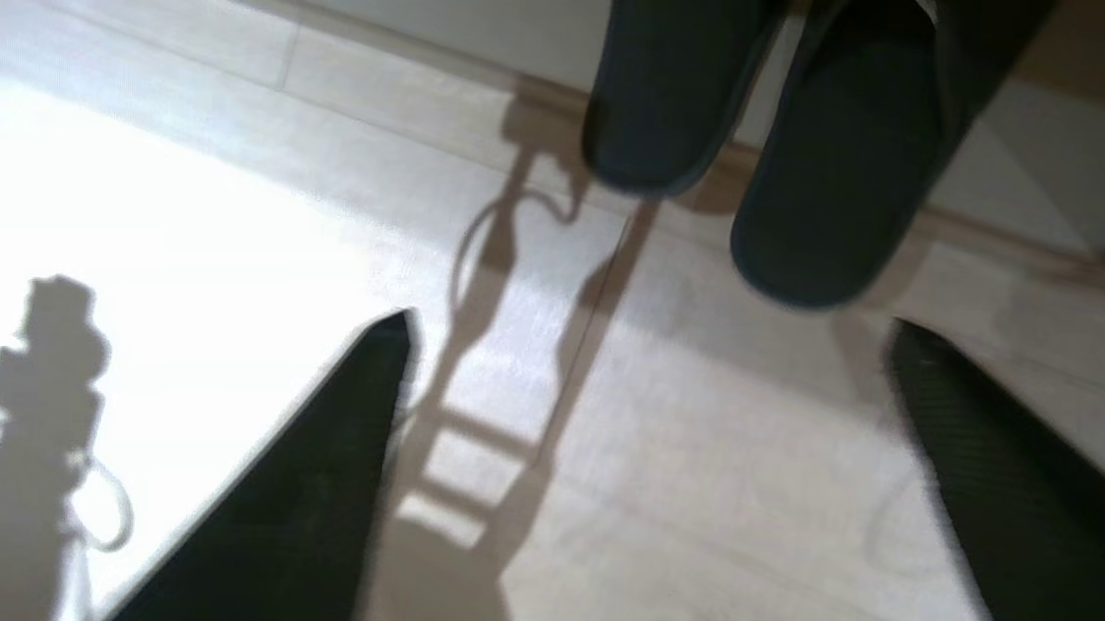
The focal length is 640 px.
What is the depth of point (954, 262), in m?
0.40
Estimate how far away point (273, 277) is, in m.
0.52
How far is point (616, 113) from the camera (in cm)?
34.8
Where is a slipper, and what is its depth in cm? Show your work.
Pixel: (685, 45)
Edge pixels: (597, 71), (741, 104)
Span in pixels = sqrt((741 - 597)^2 + (104 - 71)^2) = 148 px
True span: about 8.2 cm
Depth = focal length * true span / span in pixels = 640 * 8.2 / 148 = 35.5 cm
